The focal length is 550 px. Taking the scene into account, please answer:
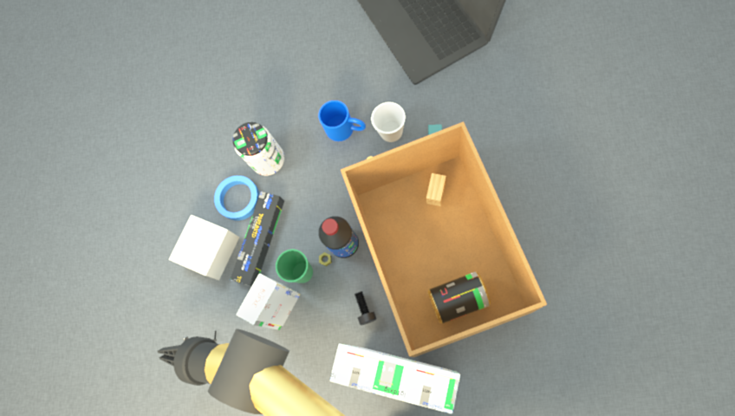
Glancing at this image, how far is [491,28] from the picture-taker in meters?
1.260

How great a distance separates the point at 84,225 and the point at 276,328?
1.820 feet

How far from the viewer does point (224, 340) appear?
47.60 inches

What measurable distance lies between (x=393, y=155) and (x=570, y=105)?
1.466 feet

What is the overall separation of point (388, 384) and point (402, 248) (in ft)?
1.270

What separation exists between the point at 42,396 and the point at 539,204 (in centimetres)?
117.2

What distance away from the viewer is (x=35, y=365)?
1251mm

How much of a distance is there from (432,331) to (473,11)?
2.425 ft

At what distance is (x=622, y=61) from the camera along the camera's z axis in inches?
49.54

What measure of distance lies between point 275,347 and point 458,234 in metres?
0.489

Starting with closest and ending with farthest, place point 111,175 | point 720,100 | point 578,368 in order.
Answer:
point 578,368 → point 720,100 → point 111,175

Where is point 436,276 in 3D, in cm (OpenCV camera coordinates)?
(14.7, 14.5, 118.3)

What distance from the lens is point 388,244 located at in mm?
1214

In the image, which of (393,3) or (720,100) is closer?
(720,100)

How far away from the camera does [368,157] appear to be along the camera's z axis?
1.276m

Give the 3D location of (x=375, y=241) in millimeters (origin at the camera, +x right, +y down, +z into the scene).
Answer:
(18, 73, 1220)

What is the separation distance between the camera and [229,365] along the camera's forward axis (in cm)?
88.5

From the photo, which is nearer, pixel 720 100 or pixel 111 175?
pixel 720 100

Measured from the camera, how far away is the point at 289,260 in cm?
119.0

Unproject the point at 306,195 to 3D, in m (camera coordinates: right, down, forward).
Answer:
(-0.140, -0.029, 1.274)

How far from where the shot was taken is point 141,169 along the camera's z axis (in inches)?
53.07

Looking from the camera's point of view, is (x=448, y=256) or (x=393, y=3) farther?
(x=393, y=3)

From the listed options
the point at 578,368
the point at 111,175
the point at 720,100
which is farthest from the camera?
the point at 111,175
